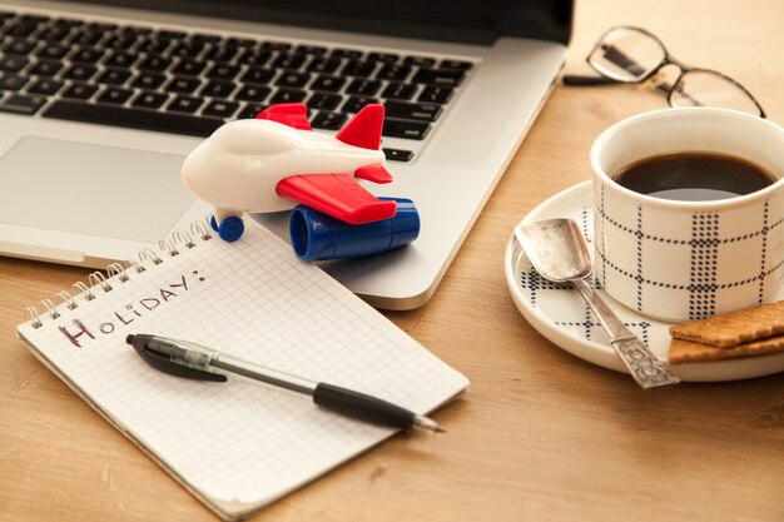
Input: Which one is physically bigger: the black keyboard key at pixel 133,118, or the black ballpoint pen?
Output: The black ballpoint pen
Input: For a two-finger grasp, how wide is the pen clip?
Output: Roughly 0.5 centimeters
Input: Held next to each other, which is bigger, the pen clip or the toy airplane?
Output: The toy airplane
Input: I need to know which of the black ballpoint pen and the eyeglasses is farther from the camera.
Output: The eyeglasses
